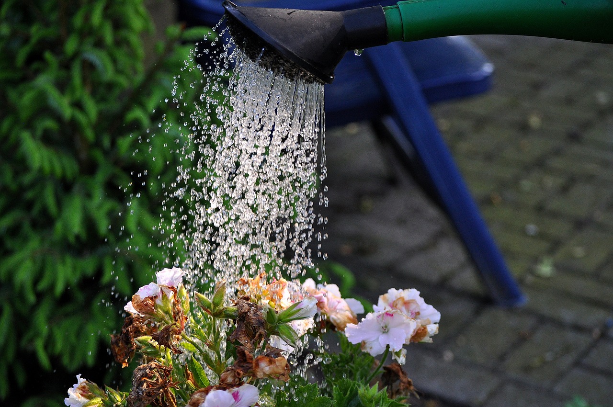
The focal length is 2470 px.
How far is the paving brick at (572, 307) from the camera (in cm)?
340.2
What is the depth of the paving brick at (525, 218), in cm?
411.5
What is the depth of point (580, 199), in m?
4.245
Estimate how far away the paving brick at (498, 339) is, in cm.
326.8
